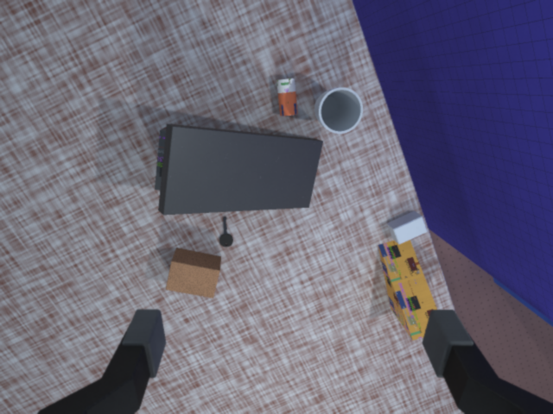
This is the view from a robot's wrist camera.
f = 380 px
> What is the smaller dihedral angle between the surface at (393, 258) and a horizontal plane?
35°
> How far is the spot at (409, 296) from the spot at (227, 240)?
12.3 inches
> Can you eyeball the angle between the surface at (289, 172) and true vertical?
59°
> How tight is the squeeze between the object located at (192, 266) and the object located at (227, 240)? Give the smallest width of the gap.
0.7 inches
